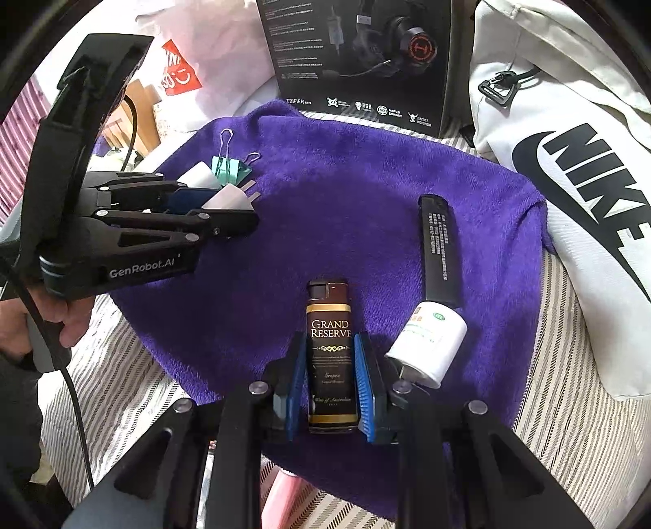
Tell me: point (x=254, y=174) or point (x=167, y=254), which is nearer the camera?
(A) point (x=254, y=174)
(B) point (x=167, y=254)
B
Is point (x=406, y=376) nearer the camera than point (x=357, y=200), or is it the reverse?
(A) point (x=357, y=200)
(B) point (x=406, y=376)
B
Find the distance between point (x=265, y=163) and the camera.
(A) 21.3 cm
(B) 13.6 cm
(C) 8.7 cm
A
